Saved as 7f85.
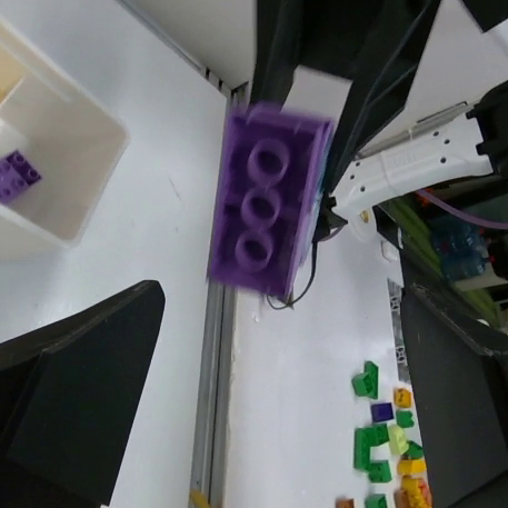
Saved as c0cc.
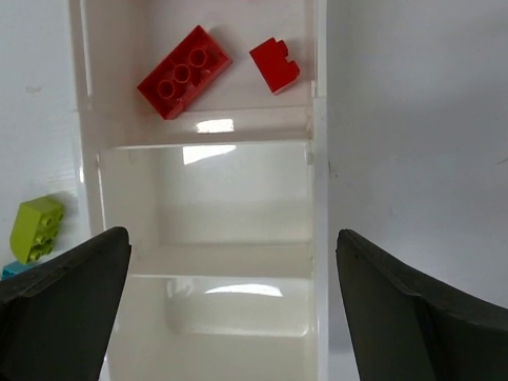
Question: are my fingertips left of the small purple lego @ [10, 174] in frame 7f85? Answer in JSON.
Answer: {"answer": false}

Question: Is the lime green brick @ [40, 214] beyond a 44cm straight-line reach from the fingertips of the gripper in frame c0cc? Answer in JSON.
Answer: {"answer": false}

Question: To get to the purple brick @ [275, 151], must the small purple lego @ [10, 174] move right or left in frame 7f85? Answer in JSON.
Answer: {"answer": "right"}

